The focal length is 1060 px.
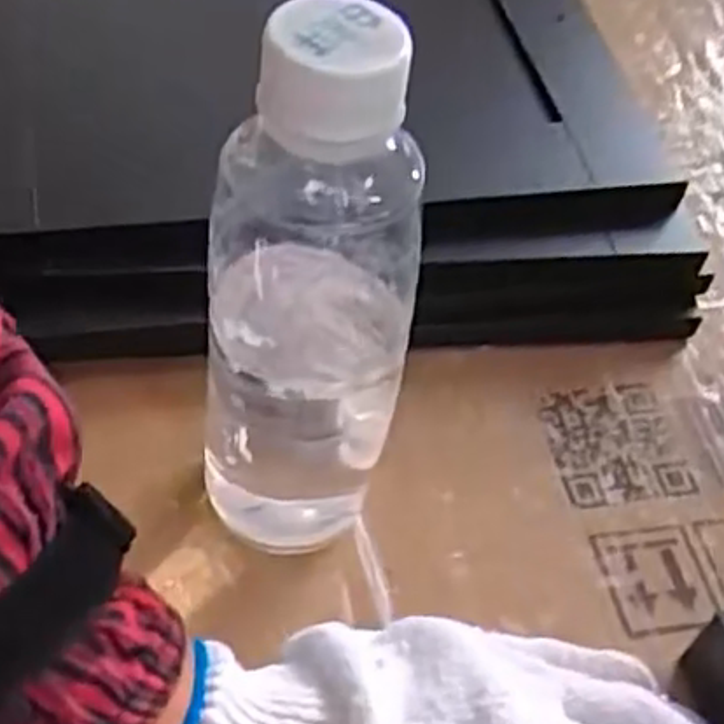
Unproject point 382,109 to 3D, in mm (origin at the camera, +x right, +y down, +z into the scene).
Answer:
(4, -54, 227)

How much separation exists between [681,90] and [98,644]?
0.40 metres

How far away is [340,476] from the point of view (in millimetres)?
351

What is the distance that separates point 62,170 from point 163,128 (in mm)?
69

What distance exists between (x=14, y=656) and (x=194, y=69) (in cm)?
35.9

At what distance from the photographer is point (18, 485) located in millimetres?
253

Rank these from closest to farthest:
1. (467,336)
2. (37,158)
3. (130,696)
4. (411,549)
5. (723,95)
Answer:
(130,696) → (411,549) → (467,336) → (723,95) → (37,158)

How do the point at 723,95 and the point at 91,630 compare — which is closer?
the point at 91,630

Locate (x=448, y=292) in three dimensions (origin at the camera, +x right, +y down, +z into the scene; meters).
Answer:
(0.032, -0.025, 0.390)

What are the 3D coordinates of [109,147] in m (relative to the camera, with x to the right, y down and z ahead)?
(-0.141, -0.119, 0.583)

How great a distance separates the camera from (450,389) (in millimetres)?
400

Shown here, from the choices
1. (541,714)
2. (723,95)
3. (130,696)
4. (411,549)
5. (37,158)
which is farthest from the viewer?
(37,158)

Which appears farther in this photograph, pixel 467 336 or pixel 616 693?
pixel 467 336

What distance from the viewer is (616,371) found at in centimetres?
41.6

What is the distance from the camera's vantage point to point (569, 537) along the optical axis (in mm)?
370

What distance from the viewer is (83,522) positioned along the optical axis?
0.27 meters

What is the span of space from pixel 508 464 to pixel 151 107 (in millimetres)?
297

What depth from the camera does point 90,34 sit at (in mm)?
506

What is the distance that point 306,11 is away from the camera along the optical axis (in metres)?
0.23

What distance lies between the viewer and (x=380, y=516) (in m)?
0.36

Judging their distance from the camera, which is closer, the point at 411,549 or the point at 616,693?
the point at 616,693

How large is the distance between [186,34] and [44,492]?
316 millimetres

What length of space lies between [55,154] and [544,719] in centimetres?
43.3
